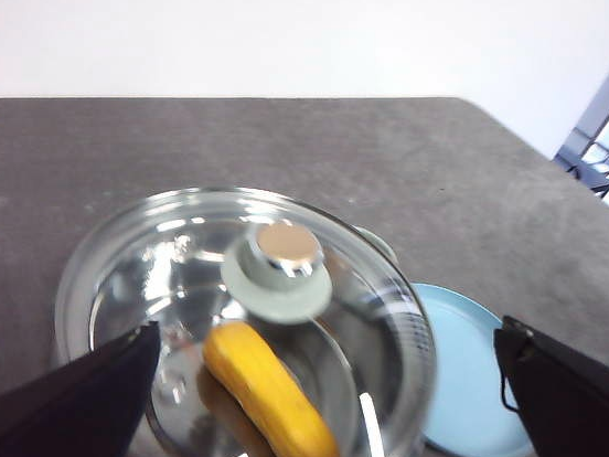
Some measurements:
<question>Say the depth of the corn. Give it in mm.</question>
<answer>350 millimetres</answer>
<question>Let me check the distance from the point at <70, 188> to the point at <263, 236>. Give it in mm.</question>
<answer>361 millimetres</answer>
<question>What is the depth value of the point at <75, 187> (mm)?</question>
<answer>578 millimetres</answer>
